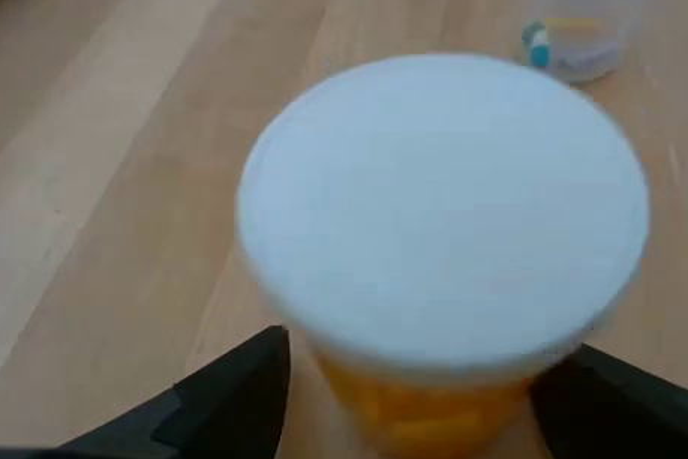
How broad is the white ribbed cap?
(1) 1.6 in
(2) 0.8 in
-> (1)
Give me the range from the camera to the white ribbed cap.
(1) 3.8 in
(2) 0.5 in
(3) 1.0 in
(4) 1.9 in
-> (4)
